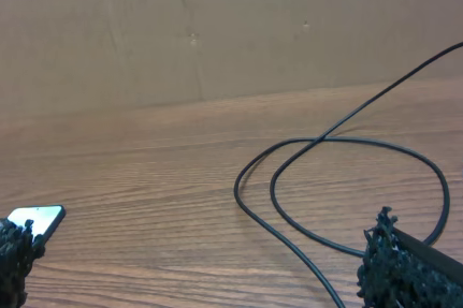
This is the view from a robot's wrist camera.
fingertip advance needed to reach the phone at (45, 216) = 26 cm
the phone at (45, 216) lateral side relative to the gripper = left
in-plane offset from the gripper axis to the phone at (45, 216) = 19 cm left, then 22 cm down
